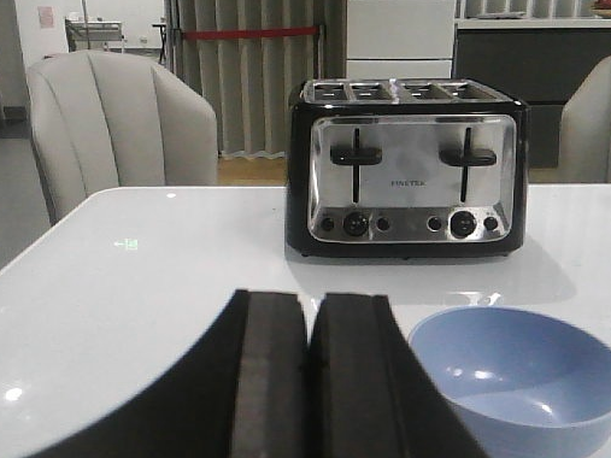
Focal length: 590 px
- Of the point at x=550, y=272 and the point at x=63, y=207, which has the smaller depth?
A: the point at x=550, y=272
B: the point at x=63, y=207
- A
- From this vantage point, how far off is the point at x=535, y=377?
A: 0.26 metres
B: 0.70 metres
C: 0.16 metres
D: 0.43 metres
- D
- Does the point at x=52, y=379 lie farther from the camera than the point at x=242, y=225?
A: Yes
B: No
- B
